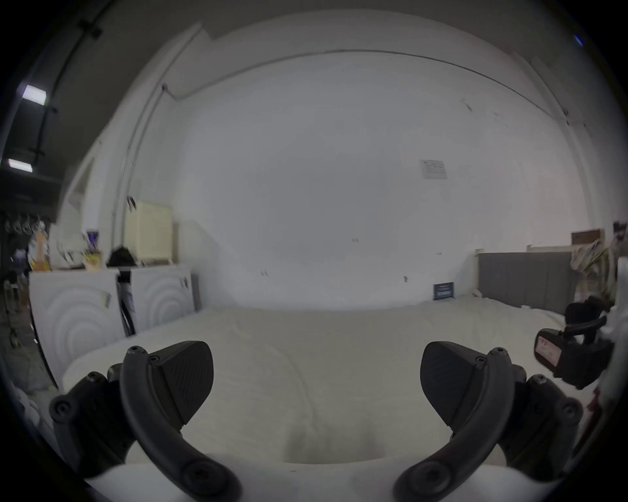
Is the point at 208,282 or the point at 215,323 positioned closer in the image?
the point at 215,323

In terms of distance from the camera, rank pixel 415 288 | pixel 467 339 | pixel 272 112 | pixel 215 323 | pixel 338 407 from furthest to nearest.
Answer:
pixel 272 112 > pixel 415 288 > pixel 215 323 > pixel 467 339 > pixel 338 407

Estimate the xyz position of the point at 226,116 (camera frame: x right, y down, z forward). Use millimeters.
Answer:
(-897, -1385, 1441)

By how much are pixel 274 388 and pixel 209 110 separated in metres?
2.51

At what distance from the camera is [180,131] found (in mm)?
1545

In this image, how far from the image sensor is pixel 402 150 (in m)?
1.19

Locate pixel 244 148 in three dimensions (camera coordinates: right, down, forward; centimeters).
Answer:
(-60.1, -88.8, 138.1)

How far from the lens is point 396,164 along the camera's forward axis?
1.20 metres

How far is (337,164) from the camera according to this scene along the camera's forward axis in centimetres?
126.0

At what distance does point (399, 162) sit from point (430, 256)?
720 mm

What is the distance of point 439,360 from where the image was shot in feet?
0.21

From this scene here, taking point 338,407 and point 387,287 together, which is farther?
point 387,287

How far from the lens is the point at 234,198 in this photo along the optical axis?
1.37m

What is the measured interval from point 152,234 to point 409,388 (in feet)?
5.72

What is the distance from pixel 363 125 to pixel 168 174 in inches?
79.98

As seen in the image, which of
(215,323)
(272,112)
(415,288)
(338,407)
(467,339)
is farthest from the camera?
(272,112)

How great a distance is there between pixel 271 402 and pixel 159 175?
2437 mm

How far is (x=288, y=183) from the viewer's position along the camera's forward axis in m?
1.31

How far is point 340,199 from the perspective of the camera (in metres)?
1.25

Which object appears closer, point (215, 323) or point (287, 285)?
point (215, 323)

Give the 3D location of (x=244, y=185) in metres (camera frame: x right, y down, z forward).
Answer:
(-0.562, -0.530, 1.363)

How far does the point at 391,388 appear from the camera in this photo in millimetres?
378

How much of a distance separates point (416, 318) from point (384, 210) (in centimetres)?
73.0
